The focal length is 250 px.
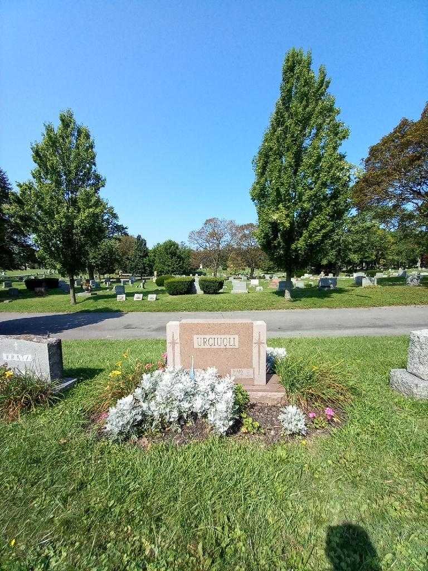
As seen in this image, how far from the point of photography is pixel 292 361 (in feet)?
15.7

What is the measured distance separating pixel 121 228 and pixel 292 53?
30.1 meters

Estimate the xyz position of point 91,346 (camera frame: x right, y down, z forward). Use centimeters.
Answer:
(-396, 197, 805)

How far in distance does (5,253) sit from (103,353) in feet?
88.0

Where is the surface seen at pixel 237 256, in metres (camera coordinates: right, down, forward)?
(4.29, -5.43, 46.41)

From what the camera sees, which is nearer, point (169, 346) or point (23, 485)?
point (23, 485)

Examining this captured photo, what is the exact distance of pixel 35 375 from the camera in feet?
14.8

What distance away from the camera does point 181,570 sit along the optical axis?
1845mm

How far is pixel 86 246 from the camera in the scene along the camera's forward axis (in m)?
16.9

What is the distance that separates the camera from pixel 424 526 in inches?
84.3

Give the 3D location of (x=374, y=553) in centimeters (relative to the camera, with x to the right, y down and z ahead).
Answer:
(125, 208, 195)

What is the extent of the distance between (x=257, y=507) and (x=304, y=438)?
126cm

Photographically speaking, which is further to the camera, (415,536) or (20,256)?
(20,256)

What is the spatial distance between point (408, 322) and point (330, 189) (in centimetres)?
839

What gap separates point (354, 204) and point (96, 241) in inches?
755

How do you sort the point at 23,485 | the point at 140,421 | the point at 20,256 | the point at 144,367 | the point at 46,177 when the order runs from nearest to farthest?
1. the point at 23,485
2. the point at 140,421
3. the point at 144,367
4. the point at 46,177
5. the point at 20,256

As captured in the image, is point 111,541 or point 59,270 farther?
point 59,270

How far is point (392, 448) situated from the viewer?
300 cm

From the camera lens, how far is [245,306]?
607 inches

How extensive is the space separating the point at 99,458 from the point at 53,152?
18.2m

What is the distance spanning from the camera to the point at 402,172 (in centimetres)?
1906

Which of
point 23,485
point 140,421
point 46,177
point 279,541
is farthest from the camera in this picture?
point 46,177

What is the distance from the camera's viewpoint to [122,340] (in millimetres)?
8867
